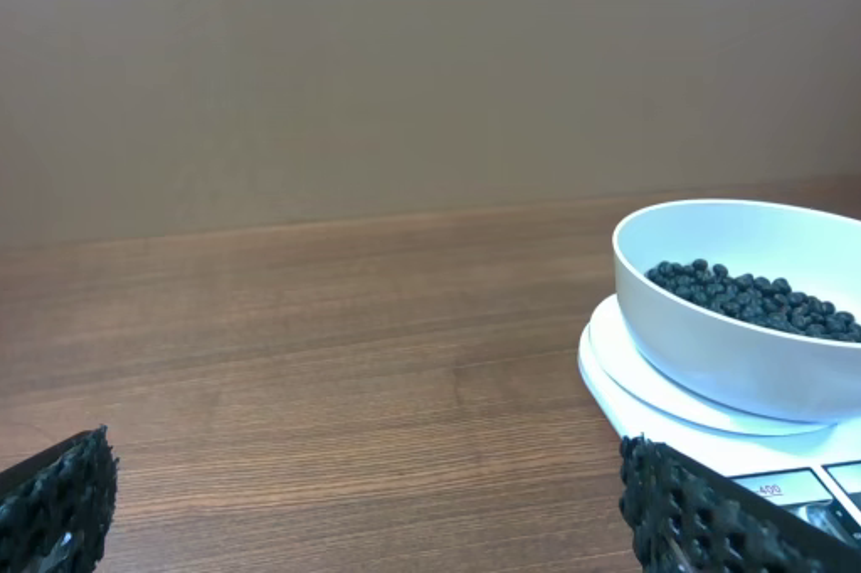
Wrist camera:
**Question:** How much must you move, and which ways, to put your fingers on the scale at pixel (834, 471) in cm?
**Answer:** Head 22.5 centimetres to the right, 13.4 centimetres down and 12.7 centimetres forward.

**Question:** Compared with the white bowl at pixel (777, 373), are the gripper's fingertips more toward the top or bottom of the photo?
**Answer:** The gripper's fingertips are nearer the bottom of the photo than the white bowl at pixel (777, 373).

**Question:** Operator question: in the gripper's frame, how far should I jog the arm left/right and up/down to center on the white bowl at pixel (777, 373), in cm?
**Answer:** The in-plane displacement from the gripper axis to the white bowl at pixel (777, 373) amounts to 18.1 centimetres to the right and 7.8 centimetres down.

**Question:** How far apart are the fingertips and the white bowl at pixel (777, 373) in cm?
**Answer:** My estimate: 23.6 centimetres.

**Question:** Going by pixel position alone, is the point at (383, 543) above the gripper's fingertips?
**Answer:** No.

